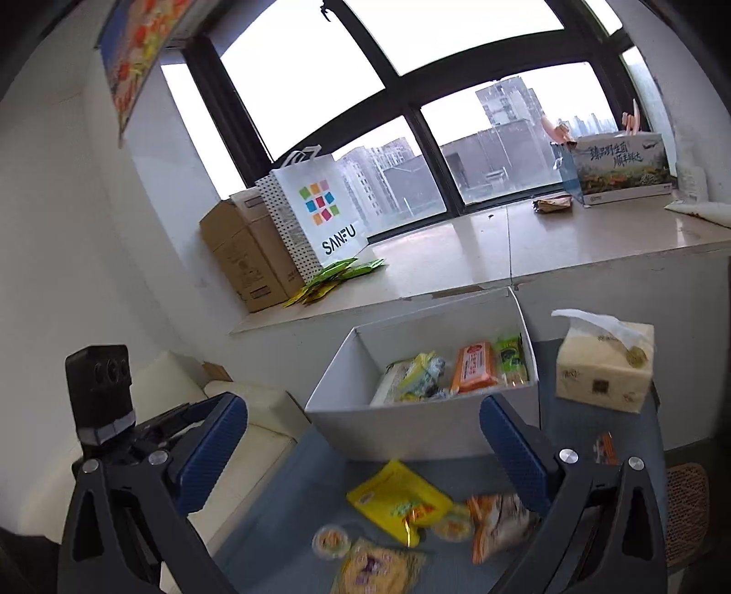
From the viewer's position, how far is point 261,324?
0.808 metres

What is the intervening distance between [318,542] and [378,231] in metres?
1.047

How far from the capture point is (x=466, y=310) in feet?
1.392

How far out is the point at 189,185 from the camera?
83.0 centimetres

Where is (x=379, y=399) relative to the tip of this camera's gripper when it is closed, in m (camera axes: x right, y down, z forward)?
(0.028, 0.092, 0.295)

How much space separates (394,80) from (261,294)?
0.871 meters

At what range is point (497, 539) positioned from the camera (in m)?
0.175

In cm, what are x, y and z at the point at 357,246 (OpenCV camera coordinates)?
(-1.1, -26.3, 103.2)

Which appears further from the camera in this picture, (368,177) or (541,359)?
(368,177)

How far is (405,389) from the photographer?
15.21 inches

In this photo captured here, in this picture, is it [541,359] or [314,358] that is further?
[314,358]

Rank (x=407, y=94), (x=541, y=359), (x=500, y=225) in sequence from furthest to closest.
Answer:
(x=407, y=94), (x=500, y=225), (x=541, y=359)

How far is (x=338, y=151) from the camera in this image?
95.4 cm

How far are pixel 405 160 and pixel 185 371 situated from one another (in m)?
1.343

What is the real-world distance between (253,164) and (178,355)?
100.9cm

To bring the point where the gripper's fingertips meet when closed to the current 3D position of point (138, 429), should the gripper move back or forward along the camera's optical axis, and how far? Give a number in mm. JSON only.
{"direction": "forward", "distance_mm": 54}

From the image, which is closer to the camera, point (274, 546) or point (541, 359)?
point (274, 546)

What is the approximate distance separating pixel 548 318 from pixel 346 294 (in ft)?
1.470

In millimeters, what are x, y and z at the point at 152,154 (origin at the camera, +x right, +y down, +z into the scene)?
(-775, -605, 701)

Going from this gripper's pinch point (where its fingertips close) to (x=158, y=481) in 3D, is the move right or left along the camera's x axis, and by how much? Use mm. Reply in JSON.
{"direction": "left", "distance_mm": 55}

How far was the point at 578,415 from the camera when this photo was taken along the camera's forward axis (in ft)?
0.860

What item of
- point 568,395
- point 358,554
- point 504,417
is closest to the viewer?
point 504,417

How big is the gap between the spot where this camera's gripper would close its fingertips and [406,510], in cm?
22.6

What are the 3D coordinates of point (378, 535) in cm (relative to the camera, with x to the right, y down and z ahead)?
(2.2, 26.3, 26.1)

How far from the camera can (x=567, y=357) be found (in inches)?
10.55

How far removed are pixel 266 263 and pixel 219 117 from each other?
0.862m

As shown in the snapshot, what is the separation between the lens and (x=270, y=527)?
31.9 cm
